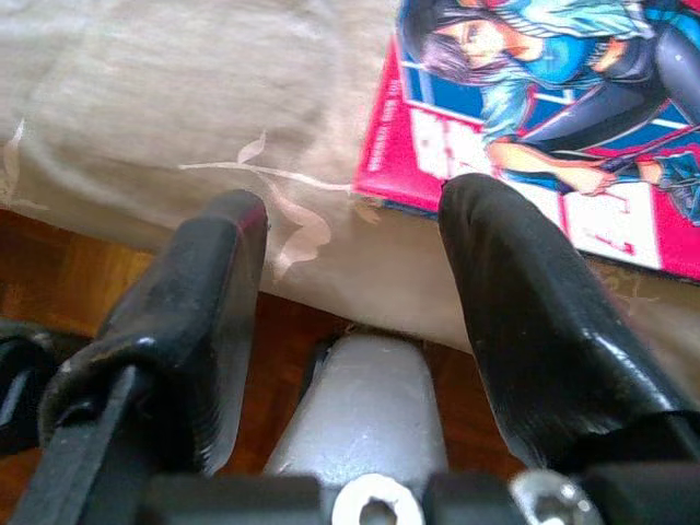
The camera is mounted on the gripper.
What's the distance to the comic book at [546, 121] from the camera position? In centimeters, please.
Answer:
Maybe 20.4 cm.
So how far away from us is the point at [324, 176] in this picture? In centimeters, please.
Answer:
22.6 cm.
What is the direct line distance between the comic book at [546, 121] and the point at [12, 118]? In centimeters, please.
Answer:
Somewhere around 28.5 cm.
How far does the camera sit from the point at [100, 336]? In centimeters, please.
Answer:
Maybe 6.1 cm.
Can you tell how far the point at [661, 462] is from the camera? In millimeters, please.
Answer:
Its depth is about 55 mm.
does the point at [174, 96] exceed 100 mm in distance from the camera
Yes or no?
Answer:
yes
